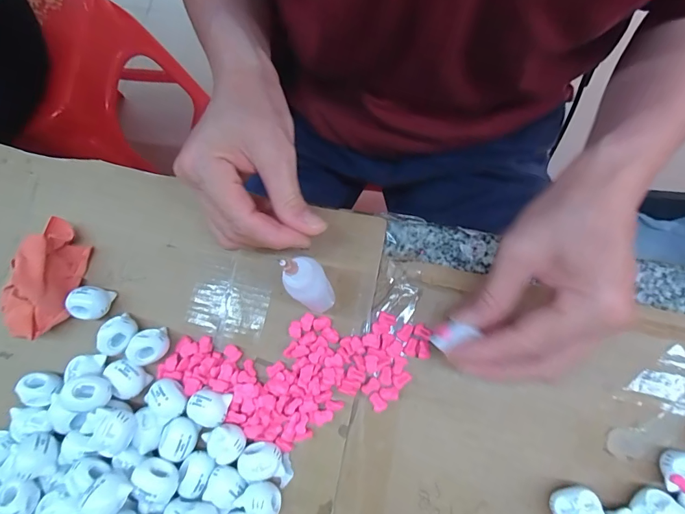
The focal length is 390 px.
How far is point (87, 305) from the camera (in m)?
0.252
